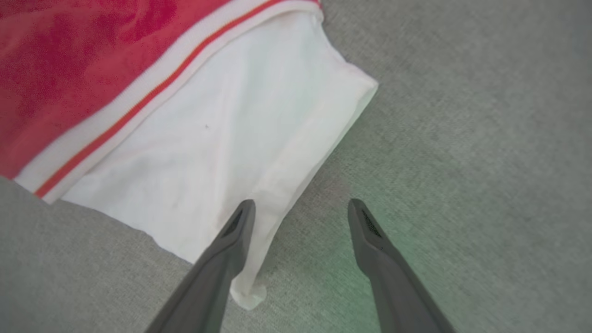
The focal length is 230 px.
<question>Measure how far the point at (283, 169) and the point at (199, 158) are from each other. (in cm) Round it. Format: JSON</question>
<answer>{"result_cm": 4}</answer>
<question>What's the z-distance of the point at (283, 169) from the camera? (in cm) Round it. Format: JSON</question>
<answer>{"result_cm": 12}</answer>
<question>Check whether the distance from the camera to the point at (332, 117) is below 28 cm. Format: JSON</question>
<answer>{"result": true}</answer>
<question>From where this photo was taken, how far away is the point at (261, 81)? (in cm) Round it. Format: JSON</question>
<answer>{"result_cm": 12}</answer>
<question>What is the distance between the point at (128, 187) and the point at (547, 242), measured point to point? (in cm) Round it. Format: JSON</question>
<answer>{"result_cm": 25}</answer>
